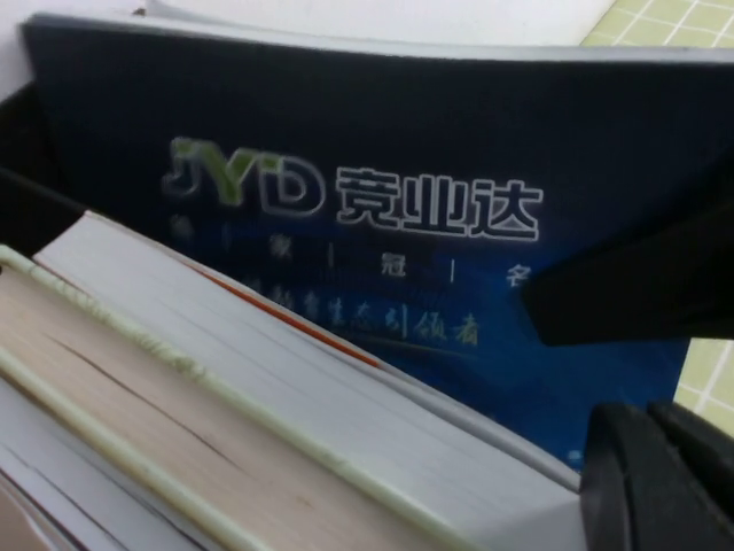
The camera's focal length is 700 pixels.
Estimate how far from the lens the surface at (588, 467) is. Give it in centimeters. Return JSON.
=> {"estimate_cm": 11.4}
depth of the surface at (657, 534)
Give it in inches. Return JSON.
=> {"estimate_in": 3.0}
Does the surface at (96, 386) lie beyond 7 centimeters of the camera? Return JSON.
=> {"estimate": true}
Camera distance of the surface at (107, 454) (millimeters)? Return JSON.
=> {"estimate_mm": 125}
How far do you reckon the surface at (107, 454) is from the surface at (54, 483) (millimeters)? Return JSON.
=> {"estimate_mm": 11}
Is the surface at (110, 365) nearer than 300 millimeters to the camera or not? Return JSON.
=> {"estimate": true}
